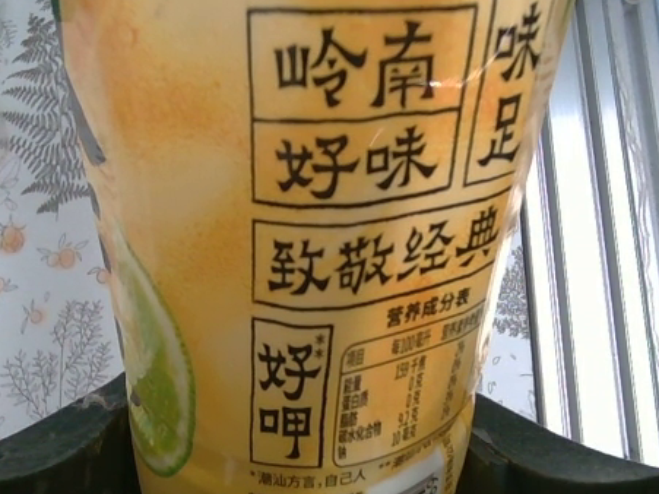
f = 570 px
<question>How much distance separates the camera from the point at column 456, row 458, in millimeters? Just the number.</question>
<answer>85</answer>
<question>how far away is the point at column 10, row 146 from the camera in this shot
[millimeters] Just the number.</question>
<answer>392</answer>
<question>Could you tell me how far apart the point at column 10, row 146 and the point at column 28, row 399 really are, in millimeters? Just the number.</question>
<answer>178</answer>
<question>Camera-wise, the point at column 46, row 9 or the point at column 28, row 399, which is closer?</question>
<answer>point at column 28, row 399</answer>
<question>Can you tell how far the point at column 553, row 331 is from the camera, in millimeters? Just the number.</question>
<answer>335</answer>
